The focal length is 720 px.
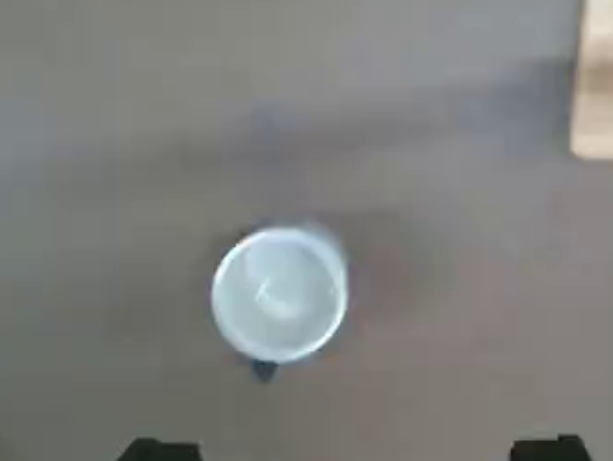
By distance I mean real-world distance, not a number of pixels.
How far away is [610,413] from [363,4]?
1.334 ft

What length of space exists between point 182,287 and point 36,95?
7.58 inches

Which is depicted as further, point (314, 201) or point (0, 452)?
point (0, 452)

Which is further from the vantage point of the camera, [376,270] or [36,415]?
[36,415]

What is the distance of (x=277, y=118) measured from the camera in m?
0.588

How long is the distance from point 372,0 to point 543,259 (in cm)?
25.3

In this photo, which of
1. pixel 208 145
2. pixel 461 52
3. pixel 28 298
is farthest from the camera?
pixel 28 298

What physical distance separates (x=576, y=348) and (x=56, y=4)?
50.9cm

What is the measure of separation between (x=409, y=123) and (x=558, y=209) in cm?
14.2

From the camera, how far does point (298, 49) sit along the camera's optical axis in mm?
576

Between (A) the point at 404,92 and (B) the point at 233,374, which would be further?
(B) the point at 233,374

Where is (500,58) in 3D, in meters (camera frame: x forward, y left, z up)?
(0.559, -0.155, 0.138)

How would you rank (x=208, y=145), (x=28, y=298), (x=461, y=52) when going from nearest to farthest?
(x=461, y=52) → (x=208, y=145) → (x=28, y=298)

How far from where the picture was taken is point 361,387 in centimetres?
62.2

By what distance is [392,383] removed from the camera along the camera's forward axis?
24.35 inches

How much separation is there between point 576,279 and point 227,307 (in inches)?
11.36

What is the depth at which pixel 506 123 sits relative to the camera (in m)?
0.568

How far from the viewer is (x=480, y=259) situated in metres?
0.590

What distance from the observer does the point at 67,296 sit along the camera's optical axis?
0.636 m

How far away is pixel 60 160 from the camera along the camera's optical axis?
2.017 feet

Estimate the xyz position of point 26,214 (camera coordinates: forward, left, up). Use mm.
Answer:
(626, 227, 13)

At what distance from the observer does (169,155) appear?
604 millimetres

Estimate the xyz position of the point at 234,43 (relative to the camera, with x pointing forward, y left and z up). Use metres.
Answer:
(0.581, 0.055, 0.148)
